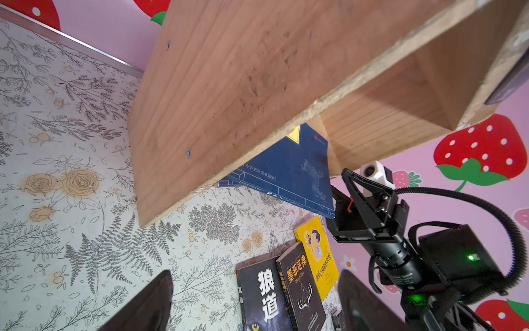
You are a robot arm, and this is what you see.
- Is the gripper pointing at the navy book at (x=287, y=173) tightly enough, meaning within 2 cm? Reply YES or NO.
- NO
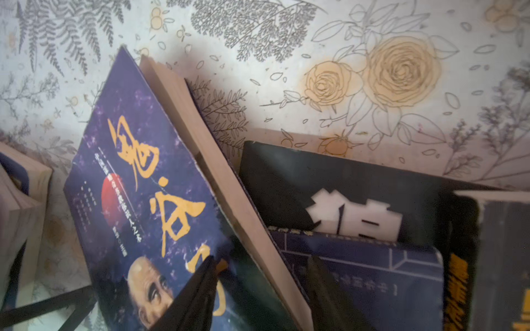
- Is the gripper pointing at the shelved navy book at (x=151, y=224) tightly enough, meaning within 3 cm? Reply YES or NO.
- NO
